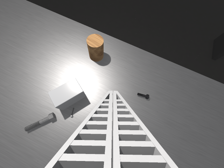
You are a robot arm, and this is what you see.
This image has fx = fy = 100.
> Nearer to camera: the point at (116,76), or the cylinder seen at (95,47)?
cylinder seen at (95,47)
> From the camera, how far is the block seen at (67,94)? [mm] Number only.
267
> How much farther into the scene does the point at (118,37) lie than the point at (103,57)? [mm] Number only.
1069
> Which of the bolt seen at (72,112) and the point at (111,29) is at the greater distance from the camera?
point at (111,29)
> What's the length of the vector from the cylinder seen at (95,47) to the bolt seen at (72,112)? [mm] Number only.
199
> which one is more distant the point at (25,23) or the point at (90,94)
point at (25,23)
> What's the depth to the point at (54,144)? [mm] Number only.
274
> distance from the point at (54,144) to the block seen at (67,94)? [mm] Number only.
137
